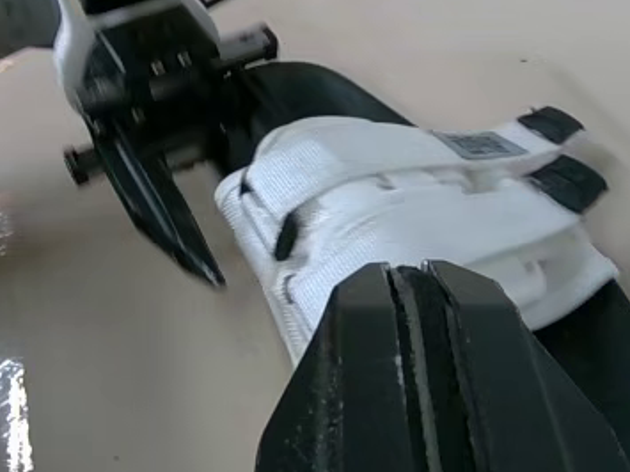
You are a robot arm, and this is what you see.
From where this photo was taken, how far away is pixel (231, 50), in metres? 0.262 m.
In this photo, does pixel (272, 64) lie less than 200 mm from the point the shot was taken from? No.
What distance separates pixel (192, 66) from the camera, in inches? 9.7 in.
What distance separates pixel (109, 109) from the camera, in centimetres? 24.8 cm.
